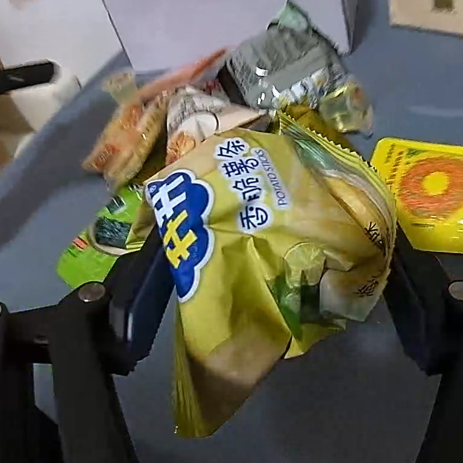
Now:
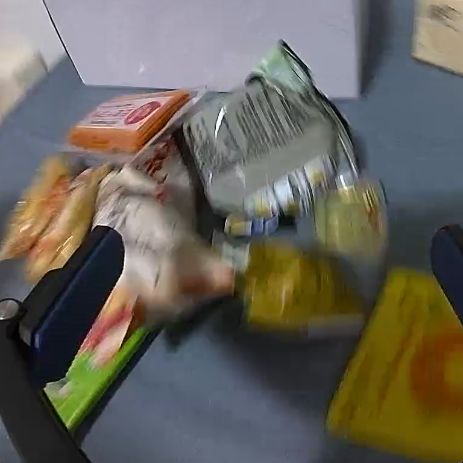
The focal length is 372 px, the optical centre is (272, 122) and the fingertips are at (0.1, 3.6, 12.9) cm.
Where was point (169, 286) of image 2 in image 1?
[226, 128]
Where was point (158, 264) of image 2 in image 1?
[218, 119]
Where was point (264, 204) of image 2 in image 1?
[285, 100]
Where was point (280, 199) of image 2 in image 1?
[296, 96]
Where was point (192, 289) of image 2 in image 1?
[241, 125]
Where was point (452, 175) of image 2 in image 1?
[421, 88]
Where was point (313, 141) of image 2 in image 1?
[315, 59]
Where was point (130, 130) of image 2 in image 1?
[185, 73]
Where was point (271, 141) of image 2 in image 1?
[287, 61]
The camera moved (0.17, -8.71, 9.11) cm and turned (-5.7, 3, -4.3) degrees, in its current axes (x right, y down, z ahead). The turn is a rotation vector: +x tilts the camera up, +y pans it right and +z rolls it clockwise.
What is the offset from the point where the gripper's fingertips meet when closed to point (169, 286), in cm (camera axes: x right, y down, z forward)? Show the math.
Same point in image 1: (226, 128)
Lens distortion: too large to triangulate
Depth by eye ≈ 13.6 cm
Right of the camera ≈ -4.2 cm
Down from the camera ≈ 6.6 cm
From the fingertips = (right, down, depth) − fingertips = (-4.2, 6.6, 13.6) − (0.1, 3.6, 12.9) = (-4.3, 3.0, 0.7) cm
Between the fingers? no
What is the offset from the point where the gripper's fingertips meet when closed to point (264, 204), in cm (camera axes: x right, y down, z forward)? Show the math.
Same point in image 1: (285, 100)
Lens distortion: small
Without the rotation = (285, 100) rotated by (5.7, -3, 4.3) degrees = (269, 63)
Shift in y = 63 − 204 = -141 px
Pixels from centre = 63 − 122 = -59 px
Depth = (focal length × move down − pixels from centre × move ahead) ÷ shift = (372 × (-8.71) − (-59) × 9.11) ÷ (-141) = (-3240.12 − (-537.49)) ÷ (-141) = -2702.63 ÷ (-141) = 19.2 cm
Right of the camera = (x − centre x) × depth ÷ focal length = (264 − 272) × 19.2 ÷ 372 = -0.4 cm
Down from the camera = (y − centre y) × depth ÷ focal length = (204 − 122) × 19.2 ÷ 372 = 4.2 cm
From the fingertips = (right, down, depth) − fingertips = (-0.4, 4.2, 19.2) − (0.1, 3.6, 12.9) = (-0.5, 0.6, 6.3) cm
Between the fingers? no
